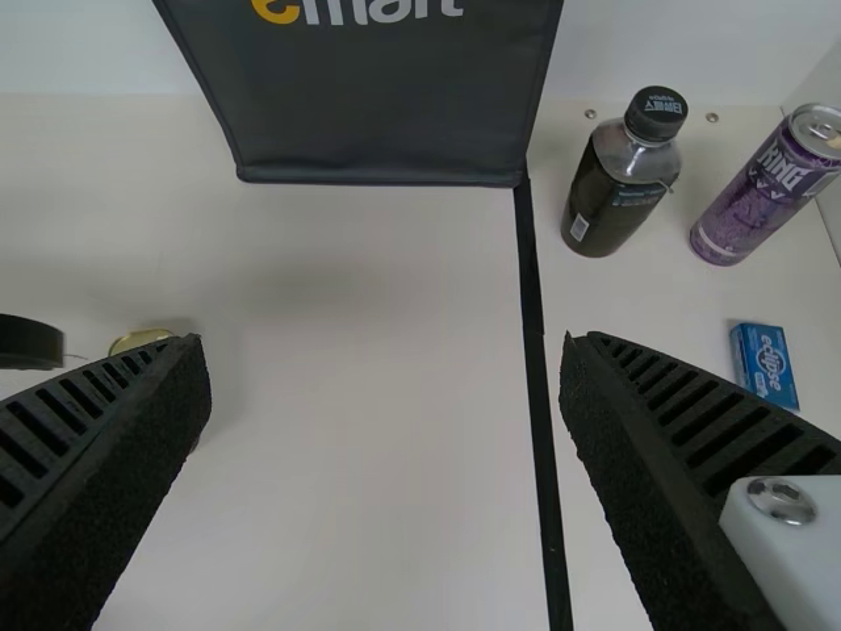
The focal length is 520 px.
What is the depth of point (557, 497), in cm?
41.4
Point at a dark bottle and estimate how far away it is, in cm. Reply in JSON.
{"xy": [624, 176], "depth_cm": 39.9}
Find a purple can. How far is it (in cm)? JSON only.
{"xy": [769, 186], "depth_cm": 40.9}
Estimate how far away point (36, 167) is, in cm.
54.6
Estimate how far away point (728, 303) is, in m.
0.49
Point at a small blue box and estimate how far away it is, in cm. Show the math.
Pixel: (764, 367)
Edge pixels: (737, 373), (791, 361)
Size in the image = √((791 − 737)² + (373 − 361)²) = 55 px
True size ≈ 4.6 cm
Depth = focal length × true size ÷ size in the image = 520 × 4.6 ÷ 55 = 43.5 cm
